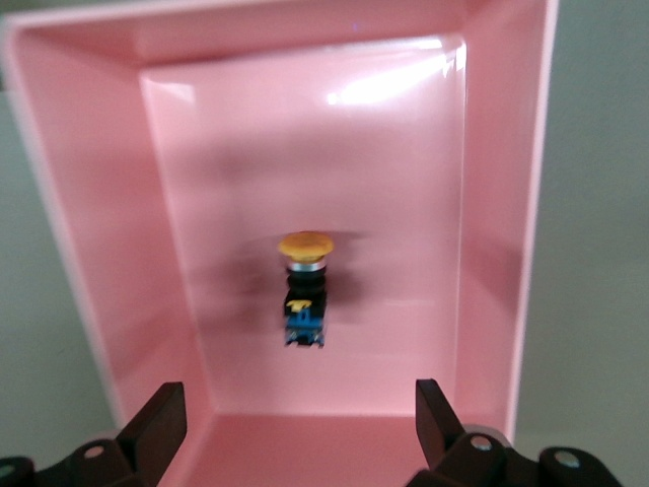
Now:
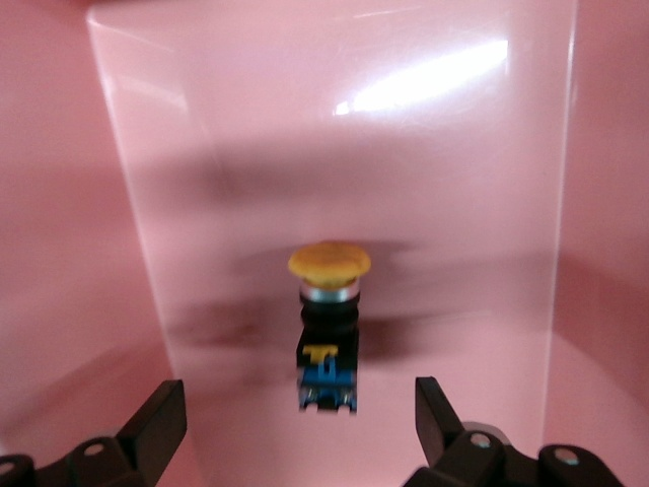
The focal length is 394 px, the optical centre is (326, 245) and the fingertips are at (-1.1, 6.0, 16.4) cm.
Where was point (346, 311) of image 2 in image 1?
[317, 277]
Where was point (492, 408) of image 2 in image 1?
[421, 346]
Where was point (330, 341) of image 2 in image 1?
[306, 298]
